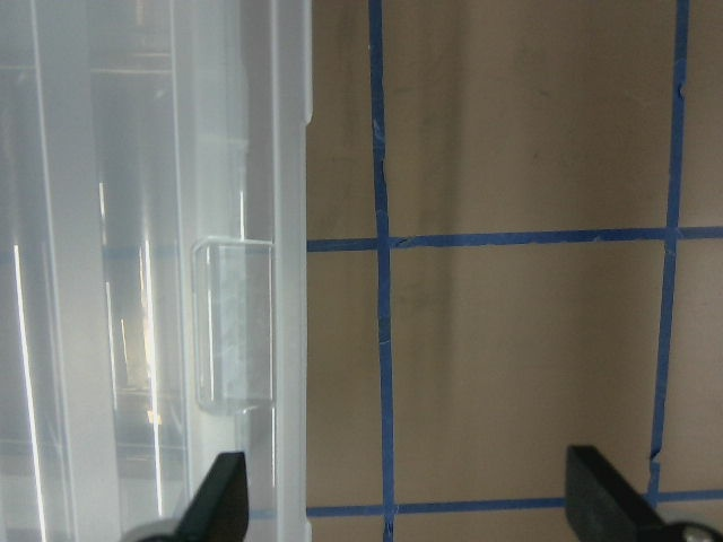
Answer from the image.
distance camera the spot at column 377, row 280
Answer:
43.4 cm
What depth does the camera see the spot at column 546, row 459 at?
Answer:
46.4 cm
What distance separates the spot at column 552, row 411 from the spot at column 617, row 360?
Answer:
7.0 cm
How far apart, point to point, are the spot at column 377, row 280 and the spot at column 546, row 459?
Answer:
22.0 cm
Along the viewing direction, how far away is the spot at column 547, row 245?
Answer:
43.2 cm
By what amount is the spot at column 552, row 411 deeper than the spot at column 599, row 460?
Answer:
32.3 cm
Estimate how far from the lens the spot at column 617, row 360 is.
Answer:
45.0 cm
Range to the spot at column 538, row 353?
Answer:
44.8 cm
